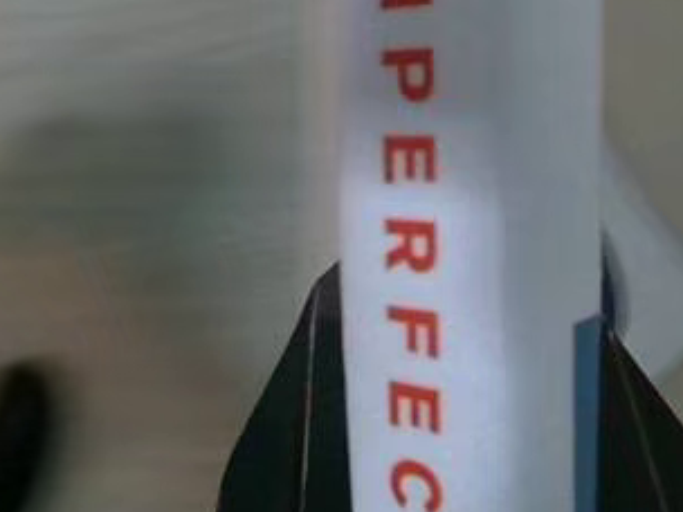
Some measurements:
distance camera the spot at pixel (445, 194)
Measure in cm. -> ~6.5 centimeters
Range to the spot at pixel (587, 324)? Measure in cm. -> ~6.5 centimeters
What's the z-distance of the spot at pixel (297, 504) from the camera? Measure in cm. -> ~7.7 centimeters
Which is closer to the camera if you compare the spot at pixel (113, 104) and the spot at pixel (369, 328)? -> the spot at pixel (369, 328)
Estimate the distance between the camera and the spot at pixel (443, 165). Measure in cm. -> ~6.5 centimeters
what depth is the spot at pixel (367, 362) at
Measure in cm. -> ~6.8 centimeters
